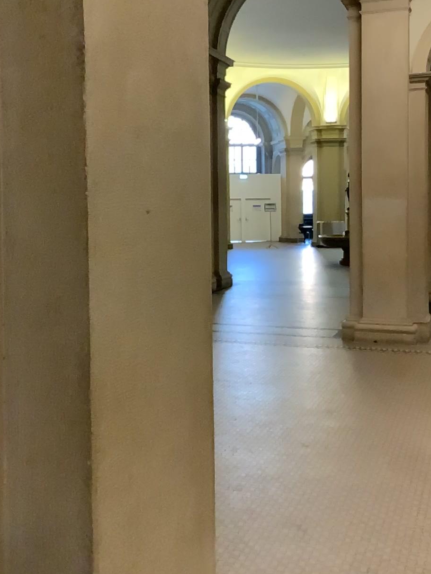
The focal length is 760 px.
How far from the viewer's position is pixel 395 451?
195 inches

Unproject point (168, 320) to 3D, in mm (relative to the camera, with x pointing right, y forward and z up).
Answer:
(-107, 1733, -74)

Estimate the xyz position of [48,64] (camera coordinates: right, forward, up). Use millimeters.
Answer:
(-305, 1339, 404)

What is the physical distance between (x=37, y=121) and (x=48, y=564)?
826mm

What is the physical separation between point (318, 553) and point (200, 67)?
103 inches

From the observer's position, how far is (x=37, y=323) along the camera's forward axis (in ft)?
4.55

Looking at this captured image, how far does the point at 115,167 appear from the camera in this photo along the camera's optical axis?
1452 millimetres

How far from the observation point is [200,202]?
186 cm

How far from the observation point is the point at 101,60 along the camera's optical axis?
138cm

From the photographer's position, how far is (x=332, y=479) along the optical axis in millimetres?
4549

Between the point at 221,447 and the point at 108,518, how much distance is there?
12.0 feet

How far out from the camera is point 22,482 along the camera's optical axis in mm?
1425

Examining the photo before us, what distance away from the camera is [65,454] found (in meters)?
1.43

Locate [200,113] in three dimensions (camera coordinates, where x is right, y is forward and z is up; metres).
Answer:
(-0.04, 1.83, 0.42)

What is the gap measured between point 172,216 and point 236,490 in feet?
9.82

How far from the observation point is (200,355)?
1925mm
